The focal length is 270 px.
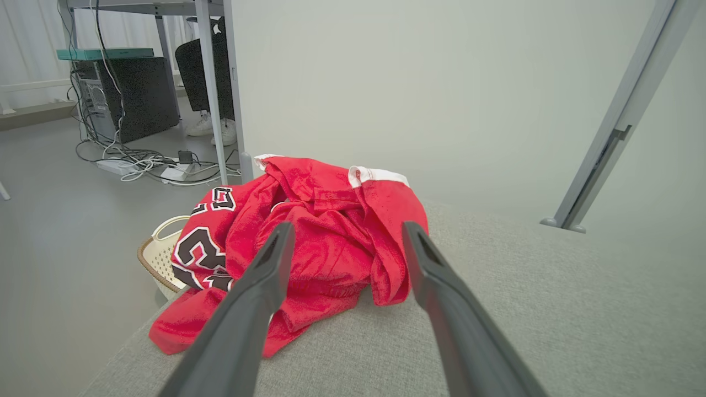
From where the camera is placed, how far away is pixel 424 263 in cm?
8.4

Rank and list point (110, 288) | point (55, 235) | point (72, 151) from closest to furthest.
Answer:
point (110, 288), point (55, 235), point (72, 151)

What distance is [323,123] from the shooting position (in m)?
0.82

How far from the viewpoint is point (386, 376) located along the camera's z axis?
0.20 m

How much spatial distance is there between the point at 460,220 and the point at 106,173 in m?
1.71

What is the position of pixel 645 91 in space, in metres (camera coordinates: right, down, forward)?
(0.625, -0.255, 0.541)

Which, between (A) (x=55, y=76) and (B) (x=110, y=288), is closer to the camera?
(B) (x=110, y=288)

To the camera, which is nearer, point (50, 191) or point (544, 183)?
point (544, 183)

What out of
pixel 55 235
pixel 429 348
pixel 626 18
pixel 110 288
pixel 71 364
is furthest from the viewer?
pixel 55 235

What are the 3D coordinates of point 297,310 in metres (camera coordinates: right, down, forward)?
(-0.046, 0.082, 0.223)

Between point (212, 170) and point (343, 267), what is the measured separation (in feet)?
4.83

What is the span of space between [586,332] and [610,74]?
61.1 cm

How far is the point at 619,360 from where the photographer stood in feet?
0.71

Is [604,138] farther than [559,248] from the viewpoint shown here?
Yes

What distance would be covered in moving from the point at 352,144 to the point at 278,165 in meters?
0.54

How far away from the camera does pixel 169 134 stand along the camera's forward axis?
191.8 cm

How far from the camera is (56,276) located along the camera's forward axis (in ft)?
2.56

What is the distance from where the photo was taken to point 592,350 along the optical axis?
0.737 ft

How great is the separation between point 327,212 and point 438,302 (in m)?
0.19

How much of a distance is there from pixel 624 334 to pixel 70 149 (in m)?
2.41

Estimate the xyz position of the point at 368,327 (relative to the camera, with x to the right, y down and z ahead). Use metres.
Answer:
(0.014, 0.103, 0.238)

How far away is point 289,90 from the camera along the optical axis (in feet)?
2.64

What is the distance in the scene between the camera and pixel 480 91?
2.127 feet
